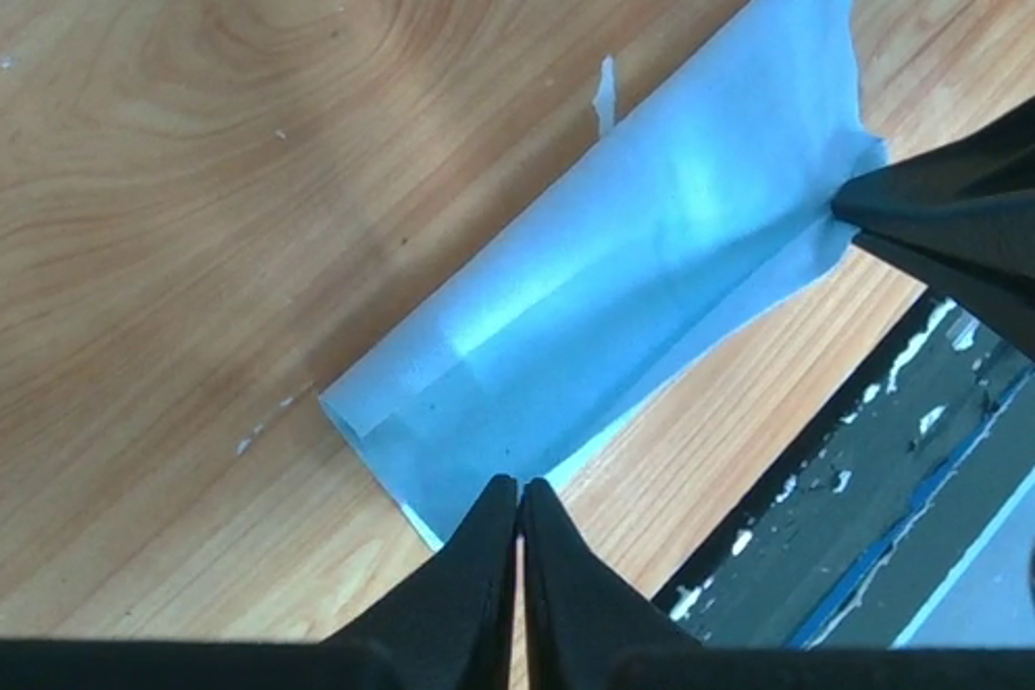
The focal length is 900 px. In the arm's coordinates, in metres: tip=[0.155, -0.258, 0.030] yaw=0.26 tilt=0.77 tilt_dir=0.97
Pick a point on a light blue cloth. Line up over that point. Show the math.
Light blue cloth: pixel (682, 230)
Going straight down, the gripper lands at: (440, 434)
Gap right in the picture ≈ 0.054 m
Gap up in the picture ≈ 0.032 m
Picture right, in the arm's axes = (cos(yaw), sin(yaw)) = (cos(0.26), sin(0.26)) = (0.966, 0.257)
Picture up, in the arm's axes = (-sin(yaw), cos(yaw)) = (-0.257, 0.966)
Move = gap right × picture right + gap up × picture up = 0.054 × (0.966, 0.257) + 0.032 × (-0.257, 0.966) = (0.044, 0.045) m
New position = tip + move = (0.155, -0.258) + (0.044, 0.045) = (0.199, -0.213) m
Length of the move = √(0.044² + 0.045²) = 0.063 m
Lined up before the move (within 0.02 m)? 0.063 ≥ 0.02, so no
